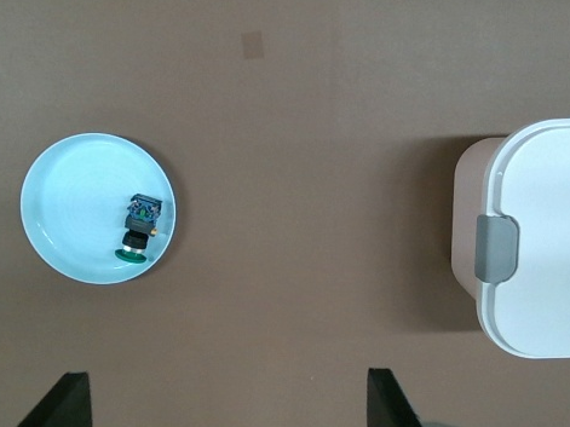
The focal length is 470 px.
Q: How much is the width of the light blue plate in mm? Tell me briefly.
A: 184 mm wide.
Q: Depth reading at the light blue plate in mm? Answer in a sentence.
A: I'd say 570 mm.
